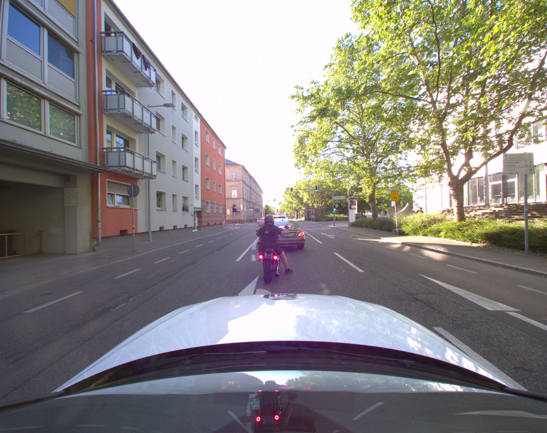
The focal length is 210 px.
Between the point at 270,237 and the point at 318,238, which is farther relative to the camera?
the point at 318,238

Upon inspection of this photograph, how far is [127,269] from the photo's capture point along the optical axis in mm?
6651

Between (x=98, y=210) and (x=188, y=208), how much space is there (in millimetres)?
9566

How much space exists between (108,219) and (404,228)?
17784mm

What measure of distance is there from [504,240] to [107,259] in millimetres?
15794

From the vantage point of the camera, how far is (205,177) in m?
24.0

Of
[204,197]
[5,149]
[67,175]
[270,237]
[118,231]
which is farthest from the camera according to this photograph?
[204,197]

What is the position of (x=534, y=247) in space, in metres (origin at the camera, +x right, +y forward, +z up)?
(9.12, 7.04, -1.06)

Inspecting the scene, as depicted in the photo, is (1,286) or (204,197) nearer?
(1,286)

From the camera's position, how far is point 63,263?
7.56m

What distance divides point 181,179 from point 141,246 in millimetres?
8160

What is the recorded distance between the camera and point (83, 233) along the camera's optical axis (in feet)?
30.5

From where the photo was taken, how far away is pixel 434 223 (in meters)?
12.2

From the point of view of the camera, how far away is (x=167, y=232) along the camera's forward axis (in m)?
16.0

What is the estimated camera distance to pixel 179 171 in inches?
697

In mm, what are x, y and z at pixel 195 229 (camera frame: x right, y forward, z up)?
(-8197, 21814, -1306)

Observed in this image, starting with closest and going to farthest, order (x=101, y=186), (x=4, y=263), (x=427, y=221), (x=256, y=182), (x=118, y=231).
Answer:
(x=4, y=263), (x=101, y=186), (x=118, y=231), (x=427, y=221), (x=256, y=182)

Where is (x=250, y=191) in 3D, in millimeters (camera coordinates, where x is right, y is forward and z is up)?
(-6868, 61007, 7423)

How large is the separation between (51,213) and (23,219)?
1318 millimetres

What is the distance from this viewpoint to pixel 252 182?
6390 cm

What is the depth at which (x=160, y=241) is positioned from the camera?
1368cm

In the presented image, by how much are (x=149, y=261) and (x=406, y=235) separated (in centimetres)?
1491

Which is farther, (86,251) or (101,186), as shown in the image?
(101,186)
